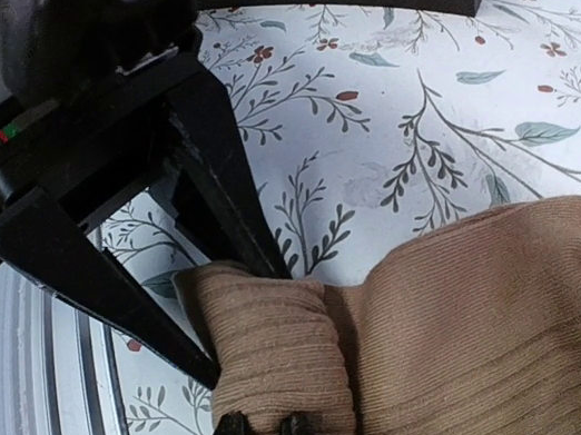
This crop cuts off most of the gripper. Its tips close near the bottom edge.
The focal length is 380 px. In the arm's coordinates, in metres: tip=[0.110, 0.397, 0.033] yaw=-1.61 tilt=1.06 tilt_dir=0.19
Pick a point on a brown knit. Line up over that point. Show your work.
Brown knit: pixel (471, 346)
Going straight down, the gripper lands at: (264, 427)
Error right in the image ≈ 0.058 m
Error up in the image ≈ 0.015 m
Image right, in the arm's axes = (cos(yaw), sin(yaw)) = (cos(-1.61), sin(-1.61)) = (-0.039, -0.999)
Image up, in the arm's axes = (-sin(yaw), cos(yaw)) = (0.999, -0.039)
Move = error right * image right + error up * image up = 0.058 * (-0.039, -0.999) + 0.015 * (0.999, -0.039) = (0.013, -0.059) m
Target = tip + move = (0.110, 0.397) + (0.013, -0.059) = (0.123, 0.338) m
Distance to move = sqrt(0.013^2 + (-0.059)^2) = 0.060 m
Lined up before the move (within 0.02 m)? 0.060 >= 0.02, so no
